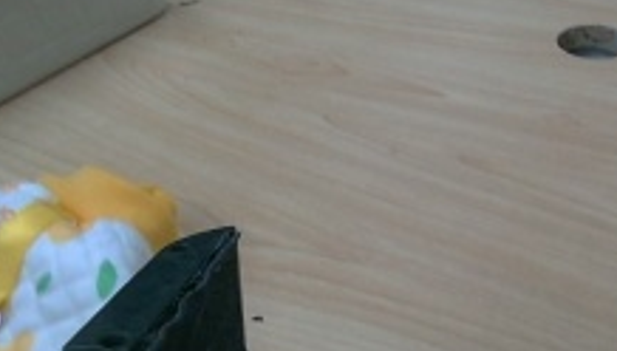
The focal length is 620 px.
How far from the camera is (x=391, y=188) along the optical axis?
0.315 meters

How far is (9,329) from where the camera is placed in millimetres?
216

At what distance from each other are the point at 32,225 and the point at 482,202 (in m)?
0.193

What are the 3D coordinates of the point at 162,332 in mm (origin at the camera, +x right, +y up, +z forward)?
(-16, -18, 71)

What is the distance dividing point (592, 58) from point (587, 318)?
0.712 feet

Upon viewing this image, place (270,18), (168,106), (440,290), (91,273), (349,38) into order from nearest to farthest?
1. (91,273)
2. (440,290)
3. (168,106)
4. (349,38)
5. (270,18)

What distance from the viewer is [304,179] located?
0.332m

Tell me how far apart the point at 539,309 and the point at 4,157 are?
323 millimetres

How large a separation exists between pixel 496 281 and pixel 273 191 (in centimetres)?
12.9

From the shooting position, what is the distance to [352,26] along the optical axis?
468 millimetres

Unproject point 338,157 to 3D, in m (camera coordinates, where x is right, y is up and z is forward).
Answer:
(0.018, 0.010, 0.343)

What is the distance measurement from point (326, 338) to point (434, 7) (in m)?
0.313

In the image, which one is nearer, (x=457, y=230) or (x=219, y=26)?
(x=457, y=230)

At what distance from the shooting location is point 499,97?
36.4 centimetres

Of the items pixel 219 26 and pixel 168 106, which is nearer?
pixel 168 106

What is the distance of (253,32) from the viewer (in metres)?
0.483

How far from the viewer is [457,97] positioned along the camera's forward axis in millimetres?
372

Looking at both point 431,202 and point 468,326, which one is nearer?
point 468,326

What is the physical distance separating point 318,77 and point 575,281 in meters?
0.227

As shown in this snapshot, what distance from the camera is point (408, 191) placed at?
31.1cm

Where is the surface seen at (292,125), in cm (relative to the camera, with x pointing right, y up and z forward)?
(-0.8, 2.9, 37.5)

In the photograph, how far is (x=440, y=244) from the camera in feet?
0.911

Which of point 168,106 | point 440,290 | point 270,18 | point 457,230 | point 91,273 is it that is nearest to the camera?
point 91,273
